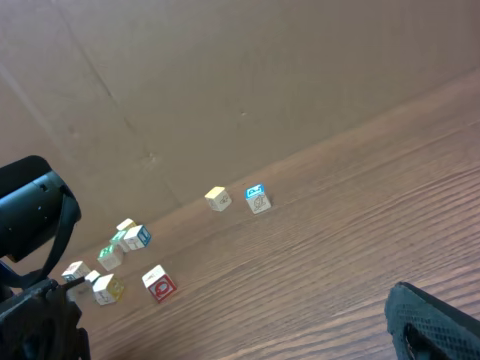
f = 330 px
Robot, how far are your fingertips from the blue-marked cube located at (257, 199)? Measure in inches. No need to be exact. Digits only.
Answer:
16
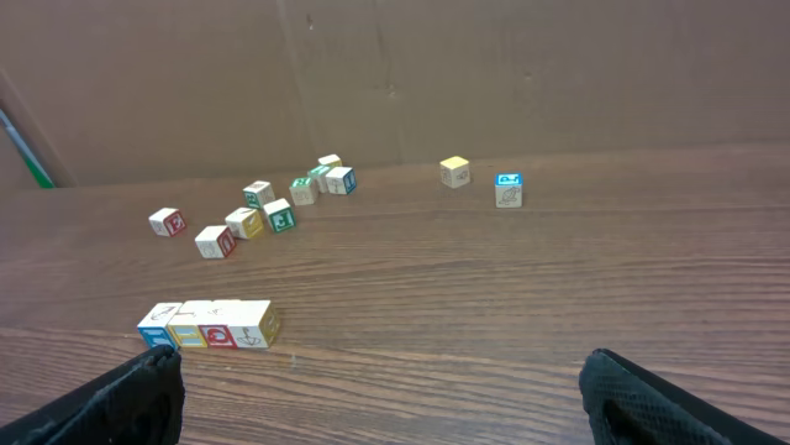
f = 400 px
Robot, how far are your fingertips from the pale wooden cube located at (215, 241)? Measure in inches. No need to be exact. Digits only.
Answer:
17
